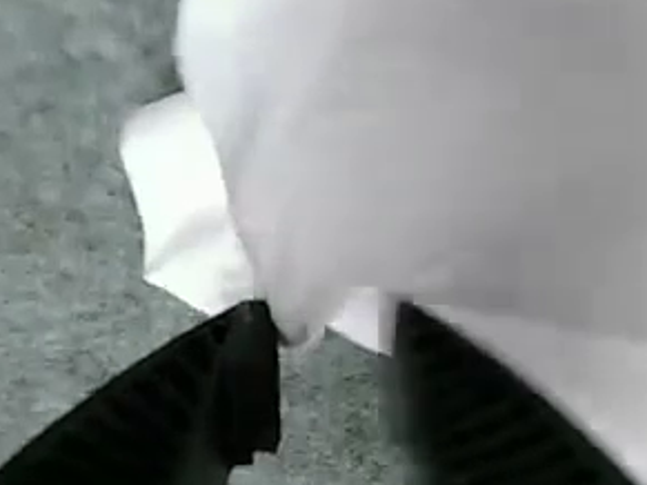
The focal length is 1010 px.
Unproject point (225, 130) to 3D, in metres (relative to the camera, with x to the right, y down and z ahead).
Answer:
(-0.015, -0.017, 0.150)

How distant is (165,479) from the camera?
10.1cm

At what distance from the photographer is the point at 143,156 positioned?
0.510 feet

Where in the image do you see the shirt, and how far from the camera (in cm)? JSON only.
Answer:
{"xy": [632, 47], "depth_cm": 14.6}

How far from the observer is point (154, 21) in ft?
0.477

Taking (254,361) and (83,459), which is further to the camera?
(254,361)

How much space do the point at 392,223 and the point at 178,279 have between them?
3.7 cm

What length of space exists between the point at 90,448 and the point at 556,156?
87mm

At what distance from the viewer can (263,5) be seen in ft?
0.456

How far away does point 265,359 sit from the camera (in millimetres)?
127

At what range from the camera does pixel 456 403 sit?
110 mm

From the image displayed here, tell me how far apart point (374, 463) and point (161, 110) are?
0.101 m

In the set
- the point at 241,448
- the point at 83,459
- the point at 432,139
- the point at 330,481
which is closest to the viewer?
the point at 83,459

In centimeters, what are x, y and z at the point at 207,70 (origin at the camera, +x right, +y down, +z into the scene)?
(-1.7, -2.5, 14.5)

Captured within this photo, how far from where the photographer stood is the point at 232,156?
15.3cm

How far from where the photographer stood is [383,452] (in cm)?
21.6

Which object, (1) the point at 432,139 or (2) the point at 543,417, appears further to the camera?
(1) the point at 432,139
